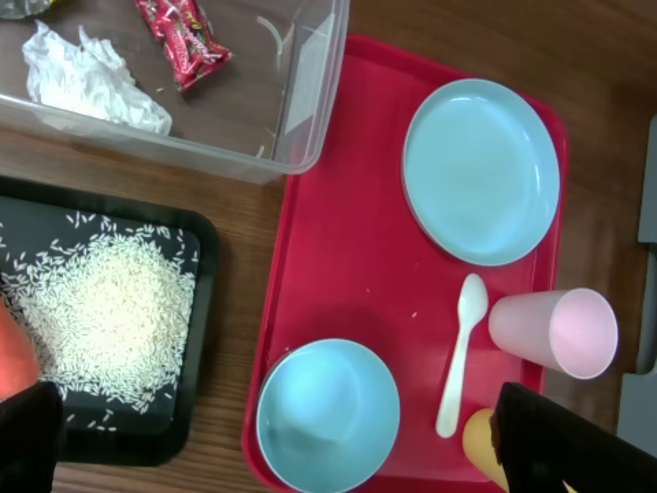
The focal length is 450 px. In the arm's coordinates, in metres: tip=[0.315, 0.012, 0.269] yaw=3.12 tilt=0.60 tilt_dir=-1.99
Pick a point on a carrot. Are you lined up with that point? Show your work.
Carrot: pixel (0, 356)
Spot straight below the gripper: (191, 319)
Offset right in the picture ≈ -0.127 m
Offset up in the picture ≈ -0.023 m
Picture right, in the arm's axes = (cos(yaw), sin(yaw)) = (cos(3.12), sin(3.12)) = (-1.000, 0.022)
Picture up, in the arm's axes = (-sin(yaw), cos(yaw)) = (-0.022, -1.000)
Move = offset right · picture right + offset up · picture up = -0.127 · (-1.000, 0.022) + (-0.023) · (-0.022, -1.000) = (0.128, 0.020) m
Goal = tip + move = (0.315, 0.012) + (0.128, 0.020) = (0.443, 0.032) m
Length of the move = √(0.128² + 0.020²) = 0.130 m
Lined up (within 0.02 m)? 0.130 ≥ 0.02, so no
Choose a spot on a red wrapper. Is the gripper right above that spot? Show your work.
Red wrapper: pixel (177, 21)
Spot straight below the gripper: (191, 319)
Offset right in the picture ≈ -0.021 m
Offset up in the picture ≈ 0.235 m
Picture right, in the arm's axes = (cos(yaw), sin(yaw)) = (cos(3.12), sin(3.12)) = (-1.000, 0.022)
Picture up, in the arm's axes = (-sin(yaw), cos(yaw)) = (-0.022, -1.000)
Move = offset right · picture right + offset up · picture up = -0.021 · (-1.000, 0.022) + 0.235 · (-0.022, -1.000) = (0.016, -0.235) m
Goal = tip + move = (0.315, 0.012) + (0.016, -0.235) = (0.331, -0.223) m
Length of the move = √(0.016² + (-0.235)²) = 0.236 m
Lined up (within 0.02 m)? 0.236 ≥ 0.02, so no
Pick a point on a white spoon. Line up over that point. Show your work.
White spoon: pixel (475, 296)
Spot straight below the gripper: (191, 319)
Offset right in the picture ≈ 0.274 m
Offset up in the picture ≈ 0.020 m
Picture right, in the arm's axes = (cos(yaw), sin(yaw)) = (cos(3.12), sin(3.12)) = (-1.000, 0.022)
Picture up, in the arm's axes = (-sin(yaw), cos(yaw)) = (-0.022, -1.000)
Move = offset right · picture right + offset up · picture up = 0.274 · (-1.000, 0.022) + 0.020 · (-0.022, -1.000) = (-0.274, -0.014) m
Goal = tip + move = (0.315, 0.012) + (-0.274, -0.014) = (0.041, -0.002) m
Length of the move = √((-0.274)² + (-0.014)²) = 0.274 m
Lined up before moving (within 0.02 m)? 0.274 ≥ 0.02, so no
